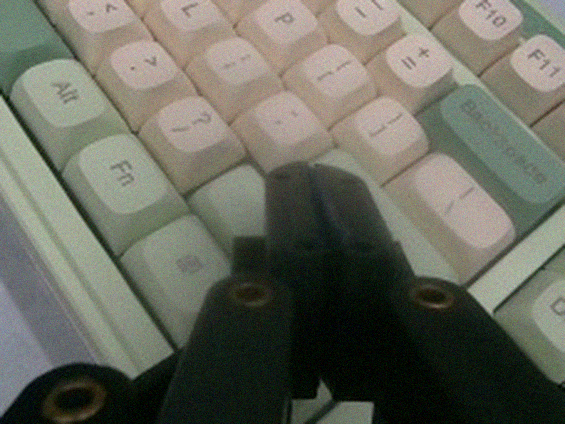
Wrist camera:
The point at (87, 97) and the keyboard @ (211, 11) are 3.9 centimetres apart.
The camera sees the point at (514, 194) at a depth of 12.2 centimetres.
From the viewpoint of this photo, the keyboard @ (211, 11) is 13.1 centimetres away.
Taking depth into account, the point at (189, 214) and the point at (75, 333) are 3.9 centimetres apart.
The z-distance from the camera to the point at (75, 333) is 11.9 centimetres.
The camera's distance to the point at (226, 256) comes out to 10.3 centimetres.
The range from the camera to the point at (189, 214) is 10.9 centimetres.
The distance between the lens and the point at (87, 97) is 11.4 centimetres.
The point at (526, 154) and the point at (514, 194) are 1.1 centimetres apart.
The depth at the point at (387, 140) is 12.4 centimetres.
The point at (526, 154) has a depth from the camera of 12.6 centimetres.
